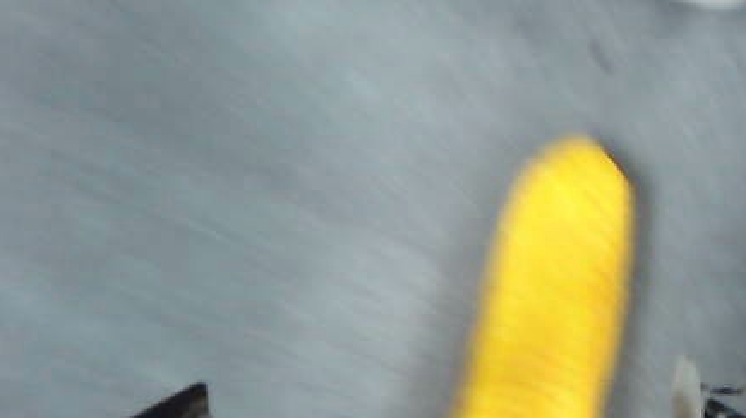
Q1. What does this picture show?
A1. A blurry close view of a long yellow object with a rounded end on a grey surface, with dark tips showing at the bottom edge.

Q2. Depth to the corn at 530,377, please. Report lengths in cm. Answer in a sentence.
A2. The corn at 530,377 appears at a camera distance of 20.5 cm.

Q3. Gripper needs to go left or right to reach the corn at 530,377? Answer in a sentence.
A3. To reach the corn at 530,377, the hand has to go right.

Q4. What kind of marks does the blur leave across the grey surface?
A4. Faint diagonal streaks

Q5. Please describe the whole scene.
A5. A plain grey surface fills most of the view, and the image is blurred by motion. A bright yellow, rounded-ended object reaches in from the bottom, right of centre. Dark pointed parts, probably gripper tips, show at the lower edges, and a bit of something white is at the top right.

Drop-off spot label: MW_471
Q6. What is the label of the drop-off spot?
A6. The drop-off spot is labelled MW_471.

